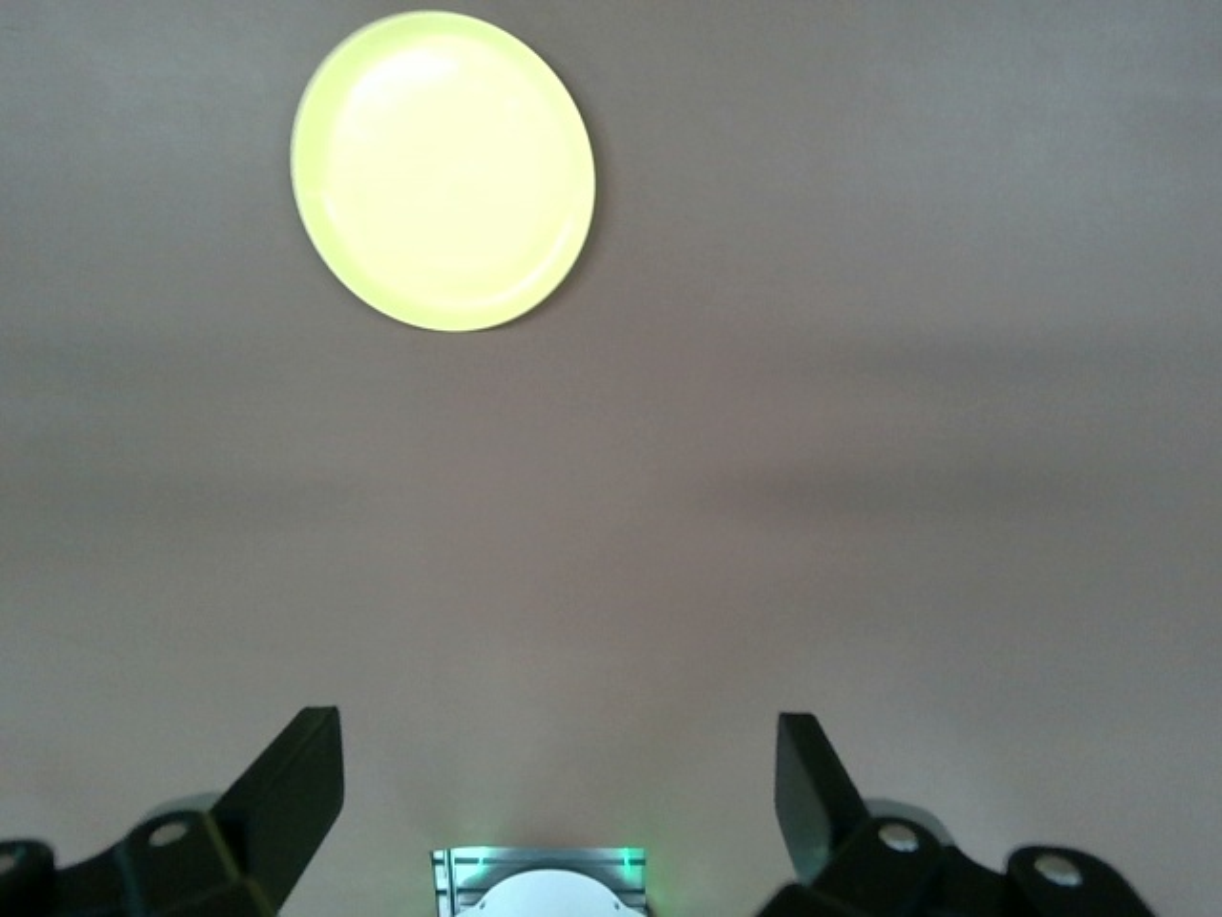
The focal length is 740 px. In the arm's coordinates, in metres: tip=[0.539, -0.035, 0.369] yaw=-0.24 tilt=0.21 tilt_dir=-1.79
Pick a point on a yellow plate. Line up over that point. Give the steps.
Yellow plate: at (443, 161)
Where the gripper would land: (591, 374)
Error right in the picture ≈ -0.089 m
Error up in the picture ≈ 0.139 m
Picture right, in the arm's axes = (cos(yaw), sin(yaw)) = (cos(-0.24), sin(-0.24)) = (0.971, -0.238)
Picture up, in the arm's axes = (-sin(yaw), cos(yaw)) = (0.238, 0.971)
Move = error right × picture right + error up × picture up = -0.089 × (0.971, -0.238) + 0.139 × (0.238, 0.971) = (-0.053, 0.156) m
Goal = tip + move = (0.539, -0.035) + (-0.053, 0.156) = (0.486, 0.121) m
Distance to move = √((-0.053)² + 0.156²) = 0.165 m
Lined up before the move (within 0.02 m)? 0.165 ≥ 0.02, so no
